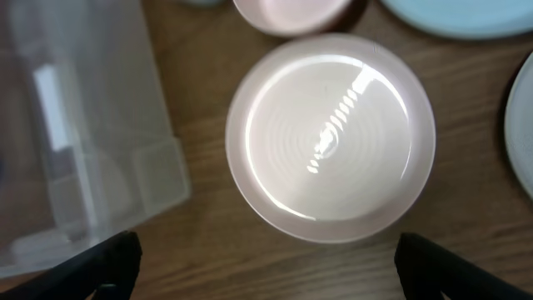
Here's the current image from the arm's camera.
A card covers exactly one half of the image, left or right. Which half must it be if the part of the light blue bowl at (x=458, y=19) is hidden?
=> Right
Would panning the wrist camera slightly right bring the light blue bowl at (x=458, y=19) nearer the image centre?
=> Yes
